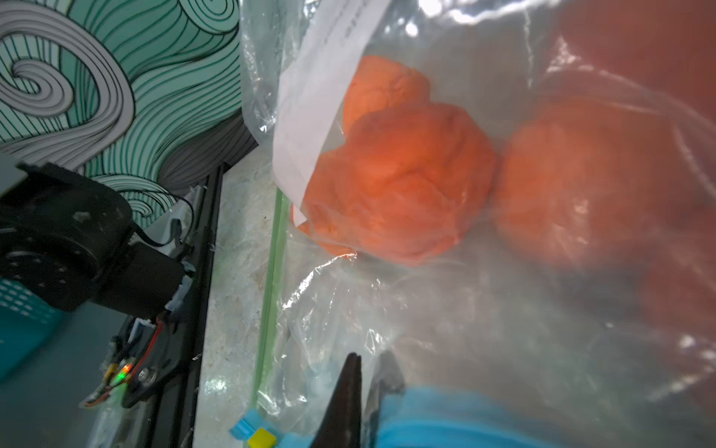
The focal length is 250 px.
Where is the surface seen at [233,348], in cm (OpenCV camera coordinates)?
(-10.9, 9.8, 20.8)

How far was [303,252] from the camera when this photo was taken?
0.753 feet

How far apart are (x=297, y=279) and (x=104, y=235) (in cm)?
17.0

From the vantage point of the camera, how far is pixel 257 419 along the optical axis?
0.161m

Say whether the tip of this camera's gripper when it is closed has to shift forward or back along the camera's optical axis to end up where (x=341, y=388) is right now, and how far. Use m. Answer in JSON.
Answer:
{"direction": "back", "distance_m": 0.022}

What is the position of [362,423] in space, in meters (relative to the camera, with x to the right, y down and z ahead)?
(-0.001, 0.061, 0.081)

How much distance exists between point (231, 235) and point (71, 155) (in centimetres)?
36.0

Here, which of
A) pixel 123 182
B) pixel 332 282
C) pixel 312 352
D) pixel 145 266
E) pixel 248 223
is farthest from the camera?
pixel 123 182

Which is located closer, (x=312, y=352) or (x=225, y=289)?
(x=312, y=352)

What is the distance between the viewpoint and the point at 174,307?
0.858 ft

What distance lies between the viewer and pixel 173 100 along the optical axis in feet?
1.457

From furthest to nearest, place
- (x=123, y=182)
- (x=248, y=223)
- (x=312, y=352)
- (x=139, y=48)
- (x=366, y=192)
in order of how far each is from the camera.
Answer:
(x=123, y=182)
(x=139, y=48)
(x=248, y=223)
(x=312, y=352)
(x=366, y=192)

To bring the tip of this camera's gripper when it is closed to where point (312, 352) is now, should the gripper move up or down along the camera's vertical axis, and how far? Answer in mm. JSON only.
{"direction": "down", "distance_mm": 31}

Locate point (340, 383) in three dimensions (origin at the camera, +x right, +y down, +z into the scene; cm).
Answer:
(-0.7, 4.5, 7.5)

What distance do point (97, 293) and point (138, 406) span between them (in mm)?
100

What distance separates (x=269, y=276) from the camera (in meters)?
0.237

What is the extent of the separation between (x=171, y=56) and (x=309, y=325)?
491 mm

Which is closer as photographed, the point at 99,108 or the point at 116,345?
the point at 116,345

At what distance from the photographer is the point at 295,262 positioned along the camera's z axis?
8.99 inches

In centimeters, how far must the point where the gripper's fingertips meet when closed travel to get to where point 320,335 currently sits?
8.6

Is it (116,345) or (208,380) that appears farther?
(116,345)

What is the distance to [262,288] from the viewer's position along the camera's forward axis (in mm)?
232

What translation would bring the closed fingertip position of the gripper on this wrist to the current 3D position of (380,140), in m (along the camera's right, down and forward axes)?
(0.006, -0.084, 0.016)

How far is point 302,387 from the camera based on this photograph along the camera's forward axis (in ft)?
0.523

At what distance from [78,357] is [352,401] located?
0.492 meters

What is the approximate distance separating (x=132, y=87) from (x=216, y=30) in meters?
0.163

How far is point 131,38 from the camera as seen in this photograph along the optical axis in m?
0.387
